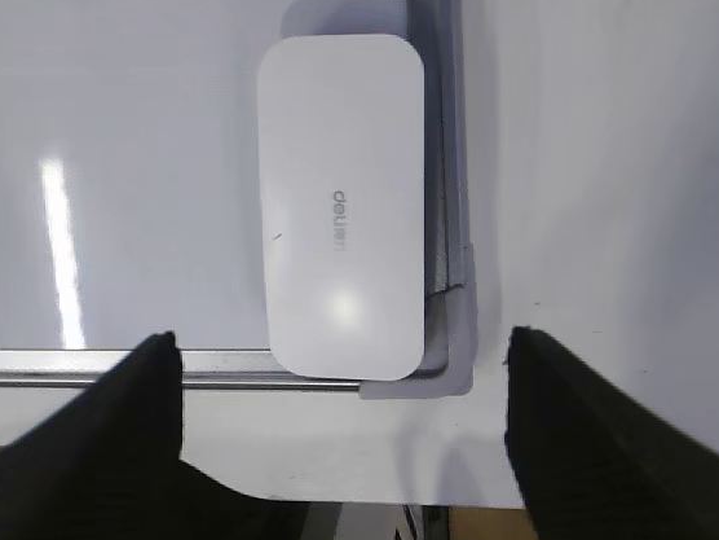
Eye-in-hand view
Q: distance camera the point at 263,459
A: Around 313mm
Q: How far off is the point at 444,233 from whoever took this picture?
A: Around 264mm
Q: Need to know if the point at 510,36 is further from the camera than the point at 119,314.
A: No
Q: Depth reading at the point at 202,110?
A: Around 271mm
